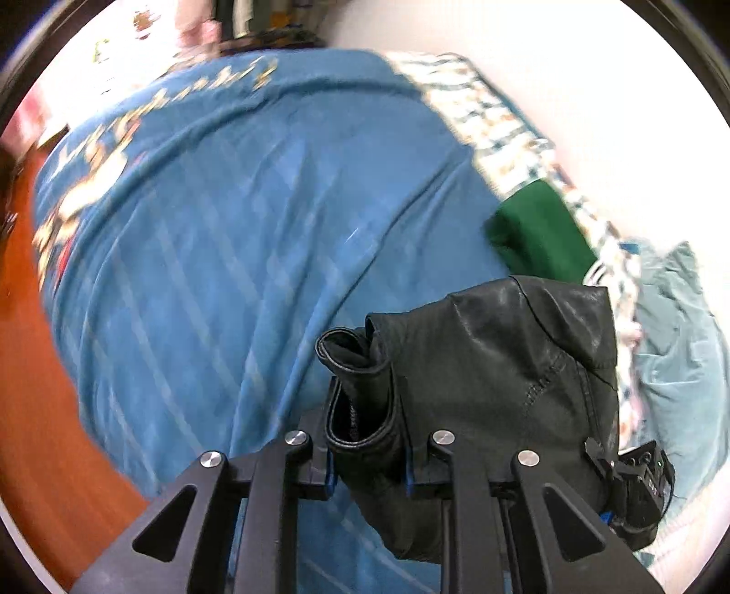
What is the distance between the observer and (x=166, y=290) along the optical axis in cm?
25.5

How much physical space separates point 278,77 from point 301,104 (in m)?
0.095

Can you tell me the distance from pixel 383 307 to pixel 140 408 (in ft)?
1.035

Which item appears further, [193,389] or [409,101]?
[409,101]

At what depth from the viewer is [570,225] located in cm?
48.5

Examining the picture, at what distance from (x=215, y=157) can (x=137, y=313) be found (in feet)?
0.799

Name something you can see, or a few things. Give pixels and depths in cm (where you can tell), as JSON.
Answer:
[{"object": "blue striped bedspread", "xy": [237, 237], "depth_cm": 30.8}, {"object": "folded dark green cloth", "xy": [534, 233], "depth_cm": 41.4}, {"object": "pale teal cushion", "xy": [680, 342]}, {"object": "black leather garment", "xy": [492, 379]}, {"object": "orange-brown floor", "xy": [32, 388]}]

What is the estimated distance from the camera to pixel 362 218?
380mm

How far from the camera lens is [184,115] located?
29.8cm

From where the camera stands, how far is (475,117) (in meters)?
0.623

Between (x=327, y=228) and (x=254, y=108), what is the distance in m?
0.272

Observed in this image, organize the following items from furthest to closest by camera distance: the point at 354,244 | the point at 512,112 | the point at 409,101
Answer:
the point at 512,112, the point at 409,101, the point at 354,244

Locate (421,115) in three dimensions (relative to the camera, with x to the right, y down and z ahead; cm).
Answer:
(12.2, -43.3, 52.0)

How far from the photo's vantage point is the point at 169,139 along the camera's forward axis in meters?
0.280

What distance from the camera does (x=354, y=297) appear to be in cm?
34.3

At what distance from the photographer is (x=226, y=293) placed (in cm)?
28.5

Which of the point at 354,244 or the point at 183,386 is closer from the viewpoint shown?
the point at 183,386

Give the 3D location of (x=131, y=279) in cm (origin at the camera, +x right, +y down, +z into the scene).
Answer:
(-27.2, -3.2, 23.6)
